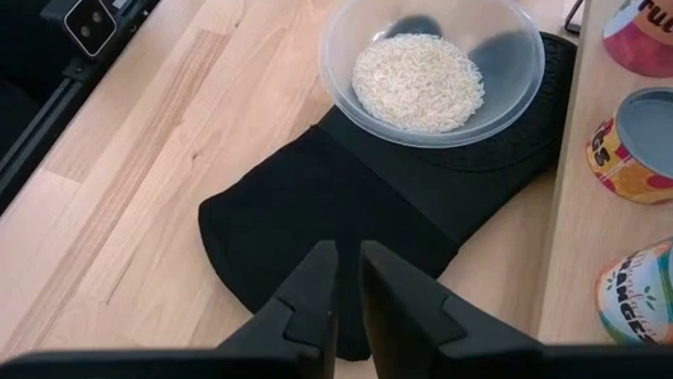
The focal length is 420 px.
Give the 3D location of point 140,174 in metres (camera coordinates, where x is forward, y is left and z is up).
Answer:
(0.329, 0.160, 0.012)

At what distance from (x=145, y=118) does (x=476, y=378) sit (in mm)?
363

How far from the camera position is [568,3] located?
403 millimetres

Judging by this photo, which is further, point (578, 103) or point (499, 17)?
point (499, 17)

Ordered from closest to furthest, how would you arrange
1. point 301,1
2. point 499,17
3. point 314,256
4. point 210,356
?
point 210,356
point 314,256
point 499,17
point 301,1

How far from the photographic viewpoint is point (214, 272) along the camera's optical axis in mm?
294

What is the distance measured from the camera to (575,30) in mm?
386

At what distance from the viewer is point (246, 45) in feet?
1.264

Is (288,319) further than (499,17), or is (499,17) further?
(499,17)

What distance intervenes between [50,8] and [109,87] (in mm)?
75

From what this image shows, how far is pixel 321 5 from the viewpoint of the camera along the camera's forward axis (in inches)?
15.96

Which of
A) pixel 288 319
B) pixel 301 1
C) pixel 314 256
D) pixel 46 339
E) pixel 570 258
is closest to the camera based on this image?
pixel 288 319

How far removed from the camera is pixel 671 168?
246 millimetres

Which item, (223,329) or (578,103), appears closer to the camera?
(223,329)

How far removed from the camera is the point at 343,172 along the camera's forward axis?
31.0 cm

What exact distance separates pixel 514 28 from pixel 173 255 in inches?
11.97

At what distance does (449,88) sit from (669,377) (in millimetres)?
316

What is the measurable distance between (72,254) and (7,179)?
9.5cm

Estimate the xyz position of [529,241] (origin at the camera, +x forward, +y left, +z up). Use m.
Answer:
(0.302, -0.136, -0.037)

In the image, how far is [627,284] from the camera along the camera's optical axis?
0.714 feet

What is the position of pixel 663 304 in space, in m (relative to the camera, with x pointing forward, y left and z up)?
(0.197, -0.149, -0.053)

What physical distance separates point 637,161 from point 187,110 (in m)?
0.325

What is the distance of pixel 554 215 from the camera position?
26.8cm
